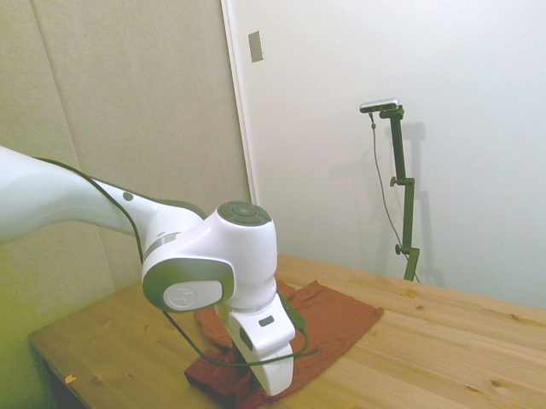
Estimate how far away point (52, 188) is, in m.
0.366
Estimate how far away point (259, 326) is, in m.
0.448
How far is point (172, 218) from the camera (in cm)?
46.9
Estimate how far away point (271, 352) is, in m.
0.438
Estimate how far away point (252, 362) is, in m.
0.491
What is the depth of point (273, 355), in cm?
44.6
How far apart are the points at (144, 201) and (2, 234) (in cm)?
17.4
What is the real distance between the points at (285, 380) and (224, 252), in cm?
20.4
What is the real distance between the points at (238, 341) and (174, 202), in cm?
23.9
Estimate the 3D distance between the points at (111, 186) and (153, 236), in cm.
9.0
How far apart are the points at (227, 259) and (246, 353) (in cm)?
18.2
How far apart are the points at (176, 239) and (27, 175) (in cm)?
16.5
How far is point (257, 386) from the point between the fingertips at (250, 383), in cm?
3.0
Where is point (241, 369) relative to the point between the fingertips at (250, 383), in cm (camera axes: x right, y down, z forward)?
-1.4, -2.7, -0.6
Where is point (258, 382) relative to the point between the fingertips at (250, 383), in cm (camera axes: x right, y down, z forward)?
1.5, -1.9, -3.4
